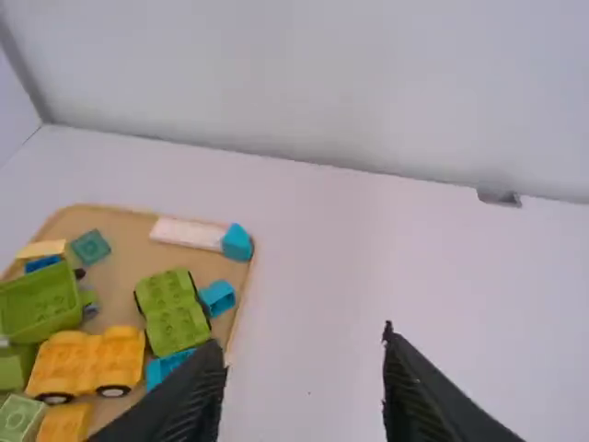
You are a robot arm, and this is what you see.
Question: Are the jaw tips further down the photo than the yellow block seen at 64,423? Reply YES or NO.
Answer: NO

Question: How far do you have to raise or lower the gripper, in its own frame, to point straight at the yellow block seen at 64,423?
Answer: Down 0.208 m

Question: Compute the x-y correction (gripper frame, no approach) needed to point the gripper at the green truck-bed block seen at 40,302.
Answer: Left 0.254 m, down 0.147 m

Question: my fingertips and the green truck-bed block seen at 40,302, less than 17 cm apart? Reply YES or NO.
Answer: NO

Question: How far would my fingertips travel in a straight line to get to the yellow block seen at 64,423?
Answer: Approx. 0.314 m

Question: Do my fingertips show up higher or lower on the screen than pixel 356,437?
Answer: Higher

